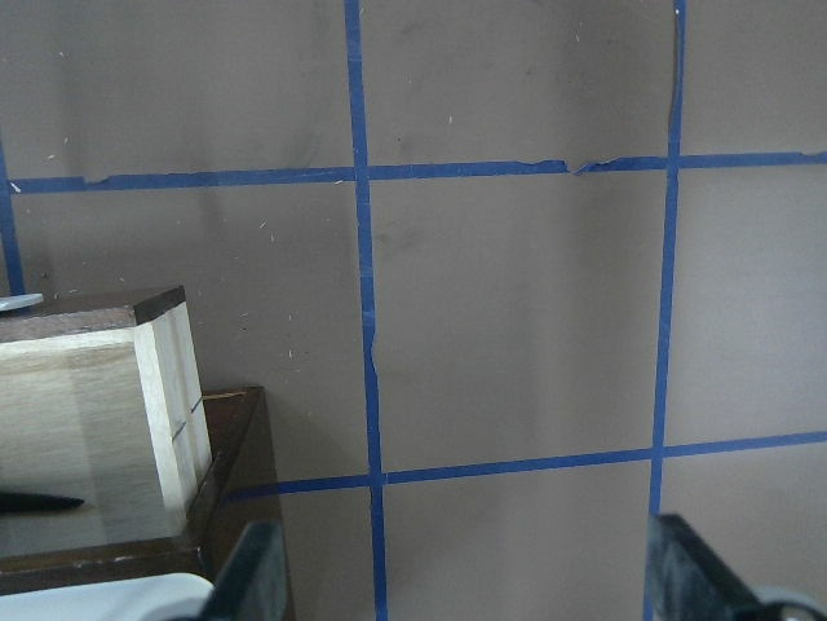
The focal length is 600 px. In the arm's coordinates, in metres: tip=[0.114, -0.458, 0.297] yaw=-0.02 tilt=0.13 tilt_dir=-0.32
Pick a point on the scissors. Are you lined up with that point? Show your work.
Scissors: pixel (13, 501)
Going straight down, the gripper lands at: (384, 332)
Offset right in the image ≈ -0.210 m
Offset up in the image ≈ -0.061 m
Image right, in the arm's axes = (cos(yaw), sin(yaw)) = (cos(-0.02), sin(-0.02)) = (1.000, -0.020)
Image up, in the arm's axes = (-sin(yaw), cos(yaw)) = (0.020, 1.000)
Move = offset right × image right + offset up × image up = -0.210 × (1.000, -0.020) + (-0.061) × (0.020, 1.000) = (-0.211, -0.057) m
Goal = tip + move = (0.114, -0.458) + (-0.211, -0.057) = (-0.097, -0.515) m
Length of the move = √((-0.211)² + (-0.057)²) = 0.219 m
Lined up (within 0.02 m)? 0.219 ≥ 0.02, so no
